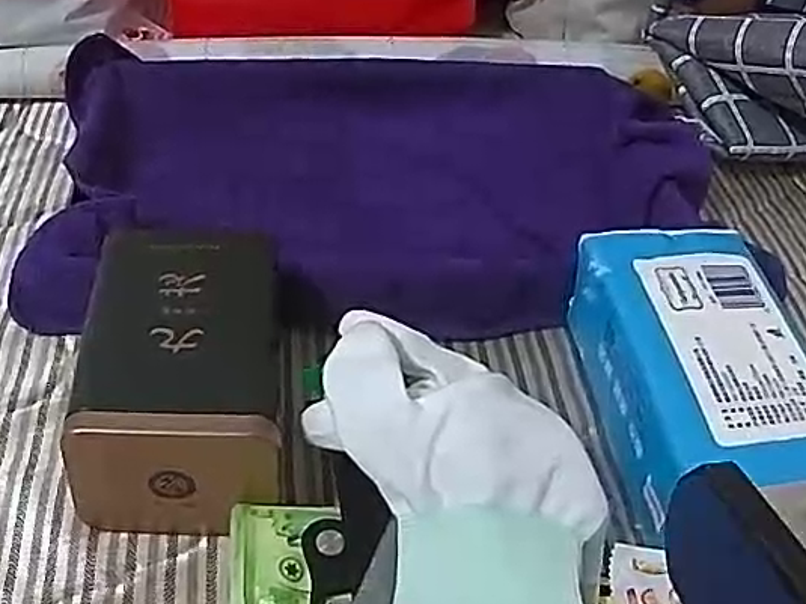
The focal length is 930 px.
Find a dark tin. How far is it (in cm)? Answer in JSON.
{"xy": [172, 386], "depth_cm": 33.8}
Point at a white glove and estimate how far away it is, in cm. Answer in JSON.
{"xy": [452, 454], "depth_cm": 31.2}
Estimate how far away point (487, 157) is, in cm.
56.5
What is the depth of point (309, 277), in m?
0.43
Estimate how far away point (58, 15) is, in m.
0.62
